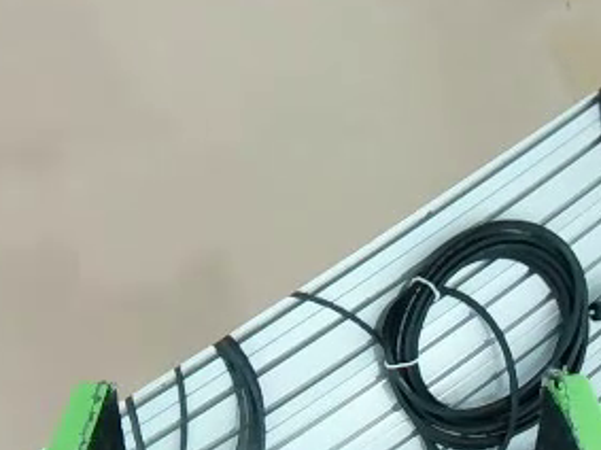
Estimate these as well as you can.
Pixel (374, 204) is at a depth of 39.7 centimetres.
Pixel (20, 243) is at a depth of 35.5 centimetres.
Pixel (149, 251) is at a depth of 37.2 centimetres.
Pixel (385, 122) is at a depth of 38.9 centimetres.
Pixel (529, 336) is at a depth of 60.4 centimetres.
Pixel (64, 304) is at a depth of 36.6 centimetres.
